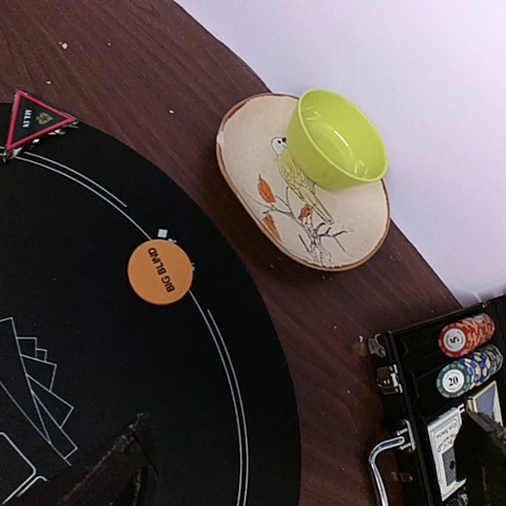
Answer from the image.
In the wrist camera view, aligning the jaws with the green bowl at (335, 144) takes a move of 31 millimetres right and 40 millimetres up.
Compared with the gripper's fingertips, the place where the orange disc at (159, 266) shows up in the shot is higher.
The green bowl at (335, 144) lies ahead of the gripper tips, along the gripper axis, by 332 millimetres.
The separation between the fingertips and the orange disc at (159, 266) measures 189 millimetres.
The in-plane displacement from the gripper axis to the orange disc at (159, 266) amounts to 106 millimetres left and 21 millimetres down.
